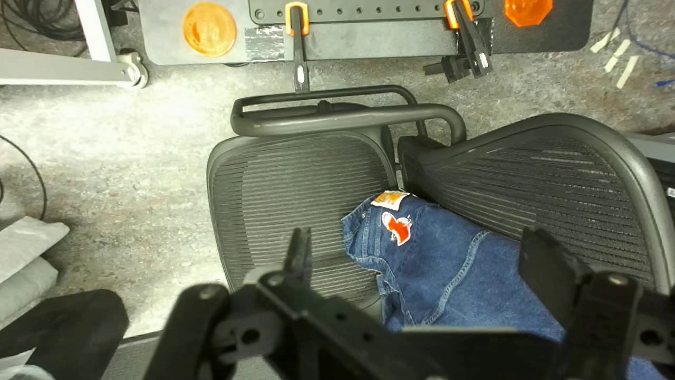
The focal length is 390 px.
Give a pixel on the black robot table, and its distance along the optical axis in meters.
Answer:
(364, 42), 0.552 meters

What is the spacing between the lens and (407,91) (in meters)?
1.292

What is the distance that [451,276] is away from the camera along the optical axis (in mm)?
661

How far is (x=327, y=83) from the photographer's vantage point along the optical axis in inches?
52.37

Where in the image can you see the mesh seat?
[295, 169]

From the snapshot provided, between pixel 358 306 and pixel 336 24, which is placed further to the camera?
pixel 358 306

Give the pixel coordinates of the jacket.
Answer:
[443, 263]

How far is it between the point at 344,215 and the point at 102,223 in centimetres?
100.3

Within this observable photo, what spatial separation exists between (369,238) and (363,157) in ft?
0.627

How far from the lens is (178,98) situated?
4.294 feet

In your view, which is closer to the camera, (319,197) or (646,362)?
(646,362)

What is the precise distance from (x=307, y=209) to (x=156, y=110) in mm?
742

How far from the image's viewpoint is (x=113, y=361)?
149.6 centimetres

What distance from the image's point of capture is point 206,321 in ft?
0.317

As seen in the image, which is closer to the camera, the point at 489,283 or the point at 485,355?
the point at 485,355

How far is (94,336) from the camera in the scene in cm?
130.6

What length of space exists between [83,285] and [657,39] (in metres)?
2.307

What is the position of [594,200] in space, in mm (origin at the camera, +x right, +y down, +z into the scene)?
(297, 11, 450)

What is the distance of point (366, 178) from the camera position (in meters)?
0.930

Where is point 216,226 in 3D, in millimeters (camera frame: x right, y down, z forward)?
(-303, 89, 958)
